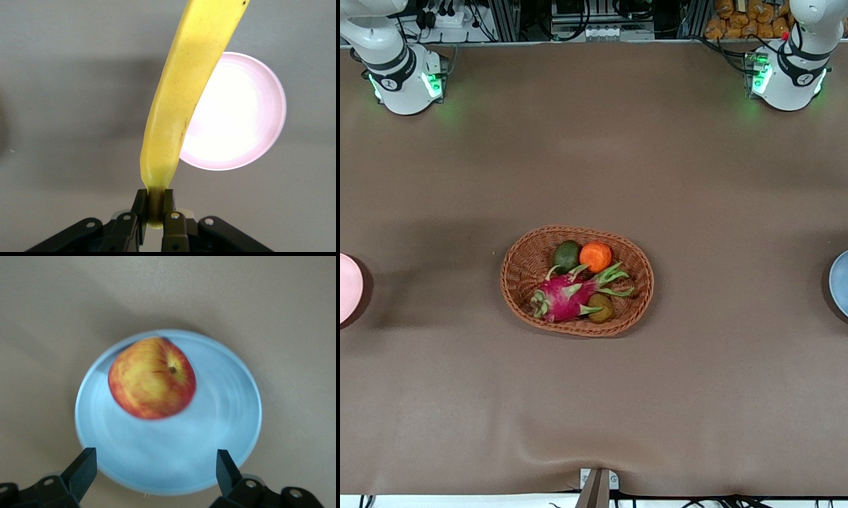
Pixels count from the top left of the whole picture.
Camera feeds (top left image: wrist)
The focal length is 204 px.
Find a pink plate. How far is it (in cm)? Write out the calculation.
Pixel: (247, 120)
Edges: (213, 170), (265, 64)
Size in the image = √((265 - 213)² + (170 - 64)²) = 118 px
Real size ≈ 18.9 cm
Depth = focal length × real size / size in the image = 204 × 18.9 / 118 = 32.7 cm
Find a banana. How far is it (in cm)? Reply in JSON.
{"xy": [194, 78], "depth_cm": 13.5}
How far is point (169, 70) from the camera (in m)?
0.136
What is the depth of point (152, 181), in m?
0.152
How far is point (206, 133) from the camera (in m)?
0.352
